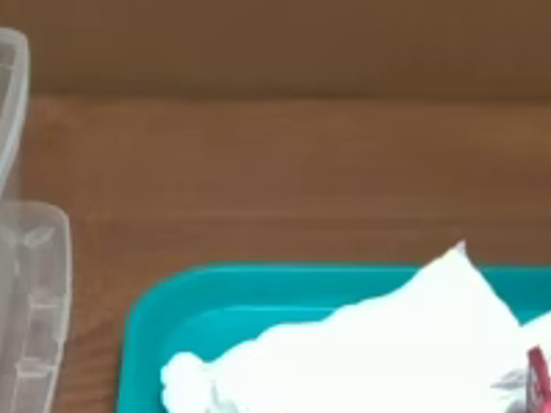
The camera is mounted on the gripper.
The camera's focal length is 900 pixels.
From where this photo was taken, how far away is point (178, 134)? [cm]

Approx. 55.7cm.

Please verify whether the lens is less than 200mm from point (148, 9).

No.

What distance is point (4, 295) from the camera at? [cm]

Approx. 34.5cm.

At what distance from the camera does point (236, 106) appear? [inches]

Approx. 23.7in.

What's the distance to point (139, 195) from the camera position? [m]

Approx. 0.487m.

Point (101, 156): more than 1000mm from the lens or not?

No.

